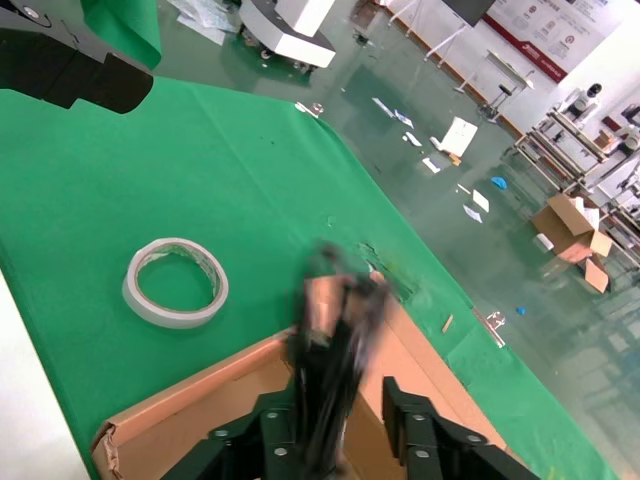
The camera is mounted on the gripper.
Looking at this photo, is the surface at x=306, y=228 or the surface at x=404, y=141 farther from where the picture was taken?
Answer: surface at x=404, y=141
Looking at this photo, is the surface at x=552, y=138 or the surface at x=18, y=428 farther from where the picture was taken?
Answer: surface at x=552, y=138
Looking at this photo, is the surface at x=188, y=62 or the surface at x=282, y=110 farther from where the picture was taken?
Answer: surface at x=188, y=62
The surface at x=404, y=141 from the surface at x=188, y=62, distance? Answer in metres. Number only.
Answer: 1.97
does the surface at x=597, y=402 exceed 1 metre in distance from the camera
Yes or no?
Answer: yes
